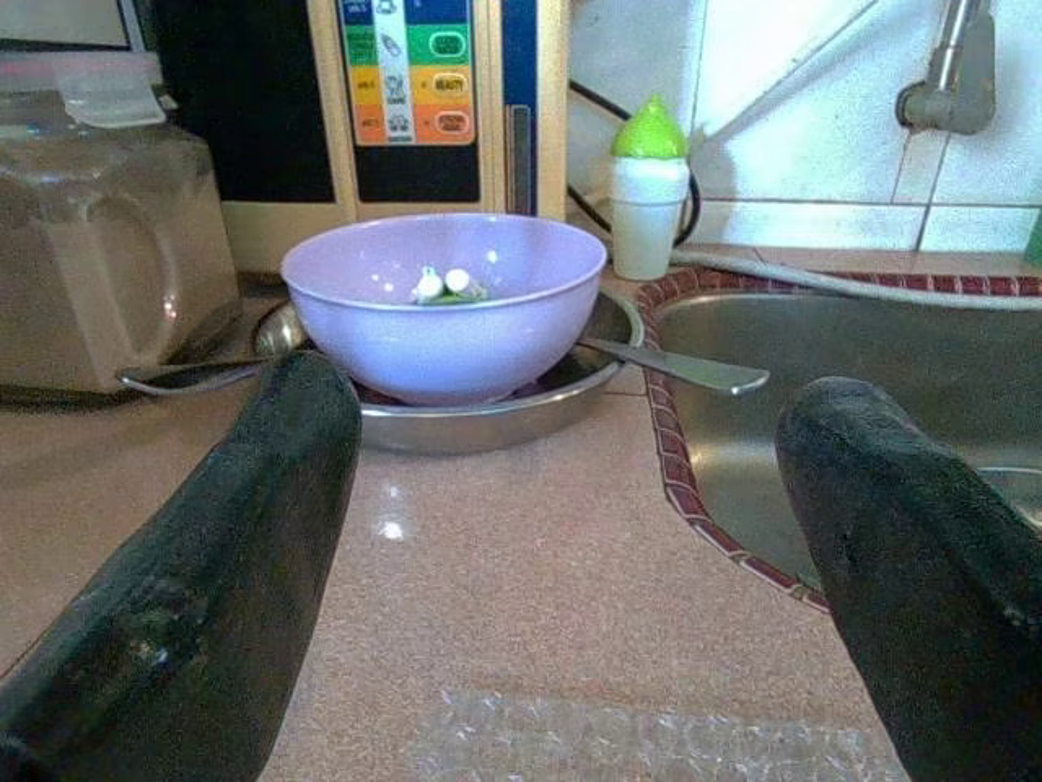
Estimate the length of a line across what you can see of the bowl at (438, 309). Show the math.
Physical size ≈ 12.3 cm
Endpoints: (297, 309), (591, 309)
Apparent size = 591 - 297 = 294 px
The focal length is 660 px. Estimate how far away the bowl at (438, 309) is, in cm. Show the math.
Distance = focal length × physical size / apparent size = 660 × 12.3 / 294 = 27.6 cm
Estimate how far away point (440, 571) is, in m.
0.21
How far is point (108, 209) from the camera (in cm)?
27.2
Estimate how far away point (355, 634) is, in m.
0.19
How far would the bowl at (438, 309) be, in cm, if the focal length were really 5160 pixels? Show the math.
Distance = focal length × physical size / apparent size = 5160 × 12.3 / 294 = 215.9 cm
